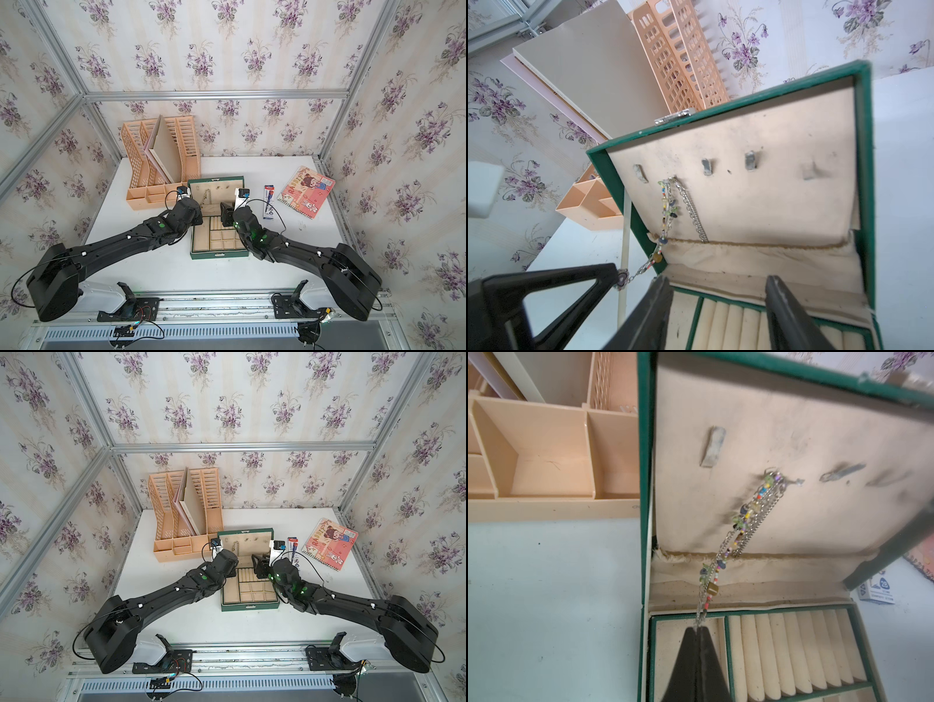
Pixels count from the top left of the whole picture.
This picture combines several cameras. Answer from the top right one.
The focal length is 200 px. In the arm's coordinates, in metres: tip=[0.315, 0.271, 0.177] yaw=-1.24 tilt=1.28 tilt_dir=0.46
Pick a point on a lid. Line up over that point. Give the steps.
Lid: pixel (766, 197)
Going straight down, the gripper lands at: (781, 340)
Error right in the image ≈ 0.028 m, ignoring height (the point only appears left of the landing spot because of the viewpoint)
Error up in the image ≈ 0.071 m
Image right, in the arm's axes = (cos(yaw), sin(yaw)) = (cos(-1.24), sin(-1.24)) = (0.325, -0.946)
Image up, in the arm's axes = (-sin(yaw), cos(yaw)) = (0.946, 0.325)
Move = error right · image right + error up · image up = 0.028 · (0.325, -0.946) + 0.071 · (0.946, 0.325) = (0.076, -0.003) m
Goal = tip + move = (0.315, 0.271) + (0.076, -0.003) = (0.391, 0.268) m
Distance to move = √(0.076² + (-0.003)²) = 0.076 m
Lined up before the move (within 0.02 m)? 0.076 ≥ 0.02, so no
